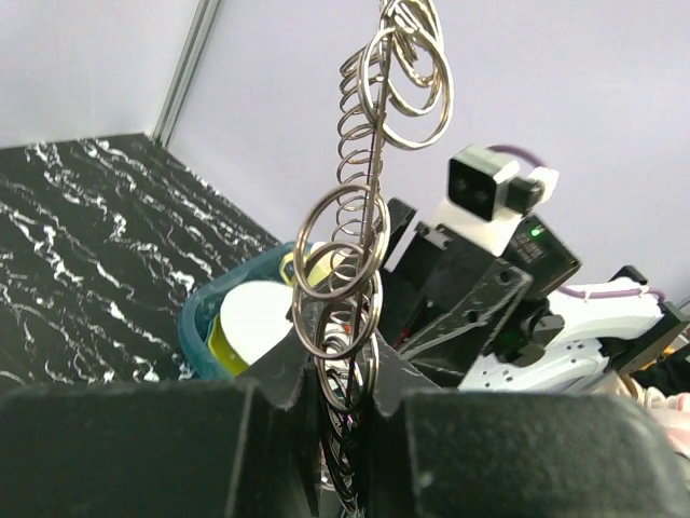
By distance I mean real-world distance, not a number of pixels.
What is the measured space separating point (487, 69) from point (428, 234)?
1.716ft

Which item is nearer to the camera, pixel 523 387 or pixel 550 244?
pixel 550 244

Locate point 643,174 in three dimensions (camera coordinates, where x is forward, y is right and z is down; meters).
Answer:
(0.680, 0.485, -0.145)

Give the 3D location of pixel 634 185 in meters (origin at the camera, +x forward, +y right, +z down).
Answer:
(0.690, 0.478, -0.129)

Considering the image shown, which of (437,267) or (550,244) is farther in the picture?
(550,244)

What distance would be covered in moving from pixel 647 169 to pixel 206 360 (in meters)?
0.727

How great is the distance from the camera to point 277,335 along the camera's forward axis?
0.590 meters

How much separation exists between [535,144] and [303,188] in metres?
0.451

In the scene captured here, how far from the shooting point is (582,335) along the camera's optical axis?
0.457 m

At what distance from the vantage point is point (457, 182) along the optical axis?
29.2 centimetres

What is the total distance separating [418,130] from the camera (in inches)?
30.54

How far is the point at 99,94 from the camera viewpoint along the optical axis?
2.455 feet

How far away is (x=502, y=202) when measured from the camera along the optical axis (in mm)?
281

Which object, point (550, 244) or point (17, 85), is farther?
point (17, 85)

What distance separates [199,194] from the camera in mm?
853

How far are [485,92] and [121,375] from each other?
2.278 ft

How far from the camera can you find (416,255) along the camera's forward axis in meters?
0.312

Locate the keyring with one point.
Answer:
[367,194]
